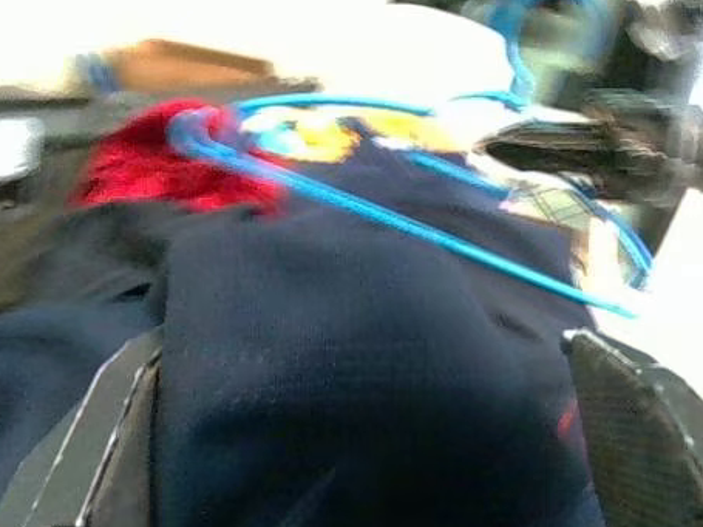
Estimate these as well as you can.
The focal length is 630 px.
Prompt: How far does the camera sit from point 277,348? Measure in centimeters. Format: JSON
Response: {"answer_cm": 9.1}

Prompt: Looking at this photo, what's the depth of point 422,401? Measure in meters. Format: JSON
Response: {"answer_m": 0.097}

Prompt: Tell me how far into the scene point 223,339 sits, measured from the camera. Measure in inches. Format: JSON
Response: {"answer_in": 3.6}

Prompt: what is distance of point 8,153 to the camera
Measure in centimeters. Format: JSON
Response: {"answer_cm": 47.1}

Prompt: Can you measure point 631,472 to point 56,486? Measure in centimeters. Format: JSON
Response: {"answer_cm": 7.1}

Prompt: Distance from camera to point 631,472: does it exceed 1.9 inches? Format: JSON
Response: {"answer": true}

